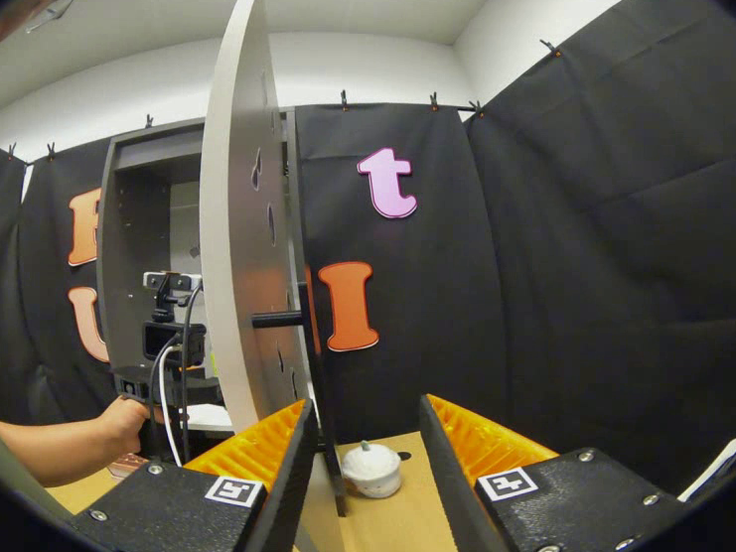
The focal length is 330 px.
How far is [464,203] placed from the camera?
2.645ft

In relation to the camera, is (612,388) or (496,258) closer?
(612,388)

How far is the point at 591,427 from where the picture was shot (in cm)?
52.3

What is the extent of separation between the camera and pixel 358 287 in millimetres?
743

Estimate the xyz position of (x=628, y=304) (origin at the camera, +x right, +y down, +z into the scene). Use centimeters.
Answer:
(52.4, 7.6, 47.9)

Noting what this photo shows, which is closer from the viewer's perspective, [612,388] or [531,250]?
[612,388]

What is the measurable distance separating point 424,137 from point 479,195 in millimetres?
240

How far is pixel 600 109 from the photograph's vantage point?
0.462 meters

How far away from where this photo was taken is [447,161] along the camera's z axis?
809 millimetres

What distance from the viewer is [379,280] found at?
75.9 cm

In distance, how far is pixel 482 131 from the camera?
827 mm

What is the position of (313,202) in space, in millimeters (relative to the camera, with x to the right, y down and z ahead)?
(-132, -202, 741)

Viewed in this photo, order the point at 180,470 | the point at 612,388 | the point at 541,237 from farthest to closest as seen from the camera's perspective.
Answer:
the point at 541,237, the point at 612,388, the point at 180,470

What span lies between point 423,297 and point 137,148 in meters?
0.719

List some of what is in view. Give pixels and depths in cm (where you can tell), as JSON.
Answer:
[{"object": "door", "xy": [243, 268]}, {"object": "wooden worktop", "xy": [398, 546]}, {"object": "small white lidded pot", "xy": [371, 470], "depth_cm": 47.5}]

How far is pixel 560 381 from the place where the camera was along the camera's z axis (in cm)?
63.2

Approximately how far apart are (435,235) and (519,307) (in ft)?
1.021

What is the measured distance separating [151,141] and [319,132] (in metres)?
0.475
